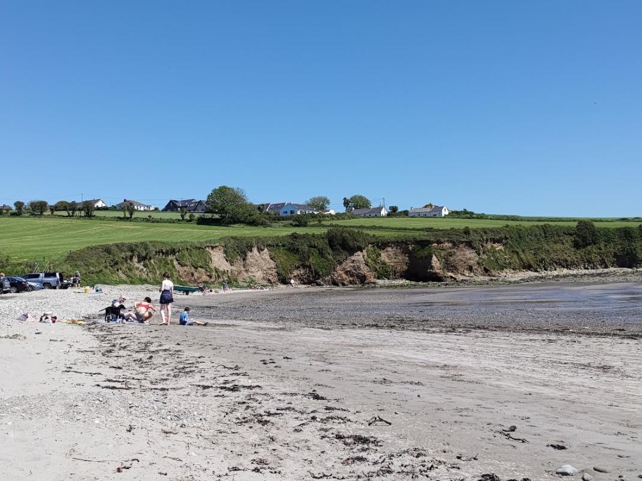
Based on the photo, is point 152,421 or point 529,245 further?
point 529,245

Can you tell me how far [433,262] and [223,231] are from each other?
27.5m

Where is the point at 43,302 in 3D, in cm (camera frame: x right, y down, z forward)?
(-1497, 336, 2969)

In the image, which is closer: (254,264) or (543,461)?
(543,461)

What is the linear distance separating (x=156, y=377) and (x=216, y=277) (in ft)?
146

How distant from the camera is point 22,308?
2533 cm

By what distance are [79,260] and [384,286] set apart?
3147 cm

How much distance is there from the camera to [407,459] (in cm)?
683

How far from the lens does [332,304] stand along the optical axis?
3584 cm

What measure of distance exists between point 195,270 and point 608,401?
157 ft

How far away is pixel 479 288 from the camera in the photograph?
168 ft

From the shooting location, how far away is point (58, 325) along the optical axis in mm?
20124

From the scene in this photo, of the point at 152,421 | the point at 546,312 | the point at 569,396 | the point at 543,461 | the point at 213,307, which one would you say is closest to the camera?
the point at 543,461

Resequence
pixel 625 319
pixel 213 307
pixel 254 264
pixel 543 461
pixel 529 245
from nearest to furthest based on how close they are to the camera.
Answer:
pixel 543 461, pixel 625 319, pixel 213 307, pixel 254 264, pixel 529 245

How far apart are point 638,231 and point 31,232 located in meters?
81.2

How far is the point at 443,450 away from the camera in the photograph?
279 inches

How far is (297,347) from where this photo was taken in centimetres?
1599

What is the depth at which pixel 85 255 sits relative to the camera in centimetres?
4874

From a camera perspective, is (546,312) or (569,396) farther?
(546,312)

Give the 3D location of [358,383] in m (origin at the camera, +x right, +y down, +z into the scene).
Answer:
(0.75, 2.88, 10.98)

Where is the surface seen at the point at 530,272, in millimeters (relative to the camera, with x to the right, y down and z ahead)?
(26519, 4008, 68977)

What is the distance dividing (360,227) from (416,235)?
11.3 metres

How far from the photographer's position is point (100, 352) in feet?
47.4
